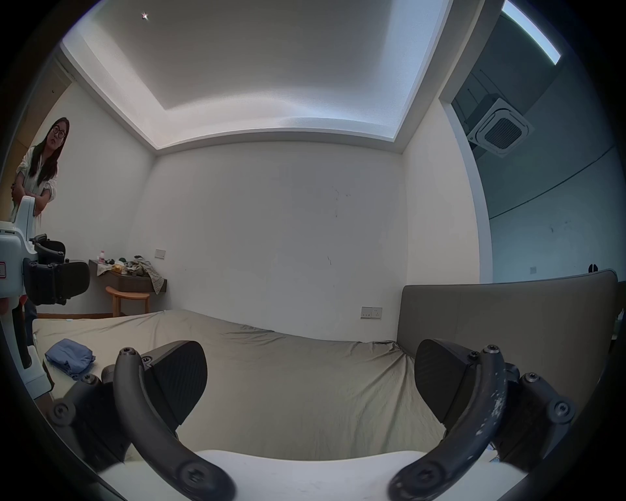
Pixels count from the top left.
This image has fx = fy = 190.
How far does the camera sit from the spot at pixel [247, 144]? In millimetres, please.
1766mm from the camera.
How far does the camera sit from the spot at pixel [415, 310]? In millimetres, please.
1127mm from the camera.
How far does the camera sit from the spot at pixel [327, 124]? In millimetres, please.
1706mm from the camera.
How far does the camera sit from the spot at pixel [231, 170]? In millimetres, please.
1707mm from the camera.
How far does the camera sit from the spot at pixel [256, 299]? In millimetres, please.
1486mm from the camera.
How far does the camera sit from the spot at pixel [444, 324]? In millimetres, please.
760mm from the camera.
